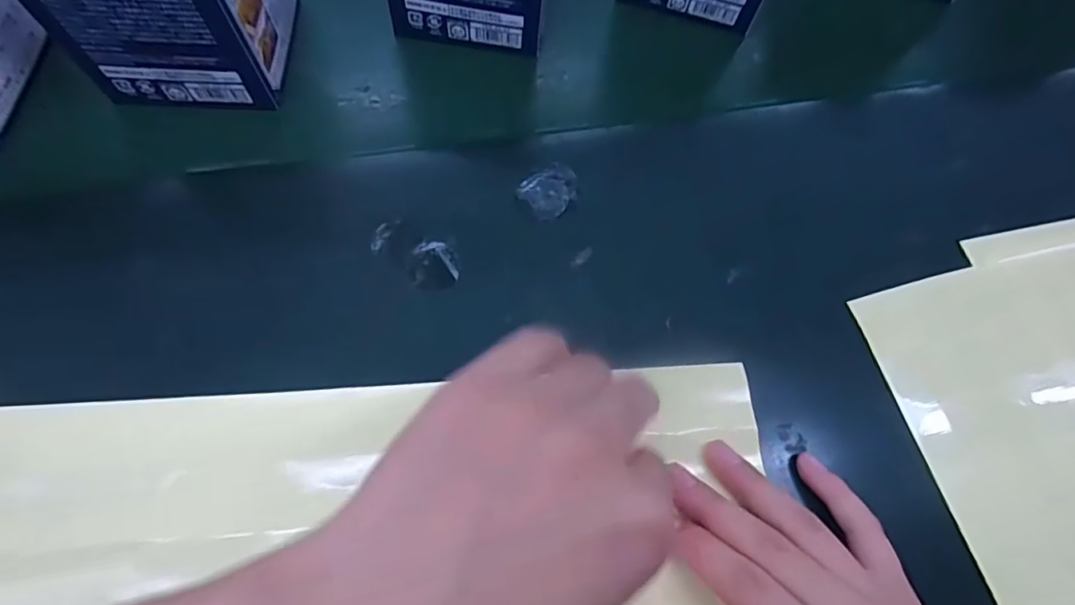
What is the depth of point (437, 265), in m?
0.26
